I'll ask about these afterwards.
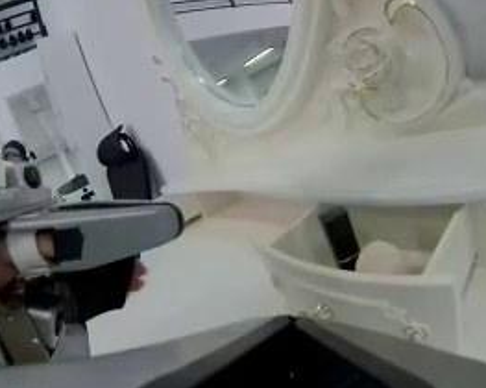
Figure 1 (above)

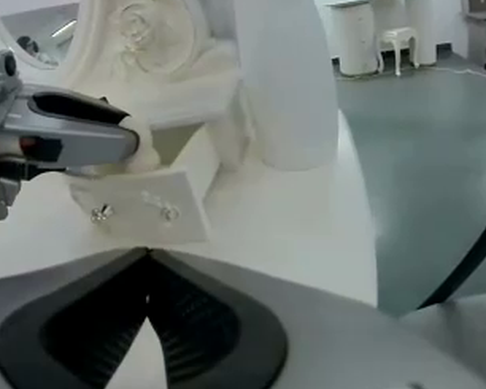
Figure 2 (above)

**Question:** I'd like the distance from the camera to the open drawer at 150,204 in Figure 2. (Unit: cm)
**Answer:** around 18.0 cm

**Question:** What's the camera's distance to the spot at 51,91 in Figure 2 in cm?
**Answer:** around 14.8 cm

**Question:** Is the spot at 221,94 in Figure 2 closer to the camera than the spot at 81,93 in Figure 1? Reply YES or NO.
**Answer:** YES

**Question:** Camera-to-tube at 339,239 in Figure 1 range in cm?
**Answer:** around 26.0 cm

